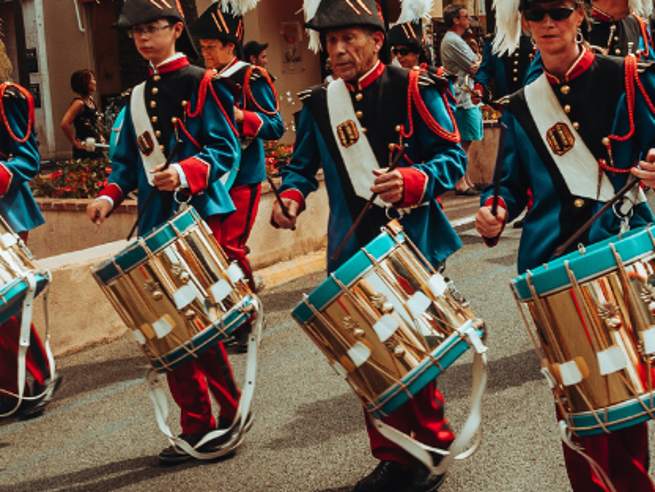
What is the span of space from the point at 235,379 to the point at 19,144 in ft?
5.43

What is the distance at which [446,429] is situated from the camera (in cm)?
445

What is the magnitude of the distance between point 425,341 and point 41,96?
61.7ft

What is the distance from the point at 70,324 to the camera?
6974 mm

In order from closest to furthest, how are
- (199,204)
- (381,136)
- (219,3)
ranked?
(381,136), (199,204), (219,3)

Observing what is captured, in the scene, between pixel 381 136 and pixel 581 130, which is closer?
pixel 581 130

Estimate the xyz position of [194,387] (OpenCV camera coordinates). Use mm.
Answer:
(-562, 590, 5041)

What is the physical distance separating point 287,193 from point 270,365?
1898 mm

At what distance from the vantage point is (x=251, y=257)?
29.4 feet

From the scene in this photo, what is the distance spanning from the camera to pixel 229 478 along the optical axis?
15.8 feet

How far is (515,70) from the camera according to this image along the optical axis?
814 cm

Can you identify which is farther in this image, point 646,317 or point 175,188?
point 175,188

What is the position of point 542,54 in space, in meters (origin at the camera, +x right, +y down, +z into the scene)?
(0.72, -0.64, 3.94)

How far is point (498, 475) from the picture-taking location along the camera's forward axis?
181 inches

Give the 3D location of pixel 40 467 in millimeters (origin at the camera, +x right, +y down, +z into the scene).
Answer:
(-1229, 941, 5122)

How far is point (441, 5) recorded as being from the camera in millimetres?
24038

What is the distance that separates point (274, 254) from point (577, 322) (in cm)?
619

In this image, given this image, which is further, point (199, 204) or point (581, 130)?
point (199, 204)

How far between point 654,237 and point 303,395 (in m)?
2.88

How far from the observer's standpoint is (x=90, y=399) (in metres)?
6.11

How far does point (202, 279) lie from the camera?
4.51m

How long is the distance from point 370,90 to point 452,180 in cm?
49

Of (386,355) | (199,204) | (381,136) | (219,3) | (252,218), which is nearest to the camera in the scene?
(386,355)
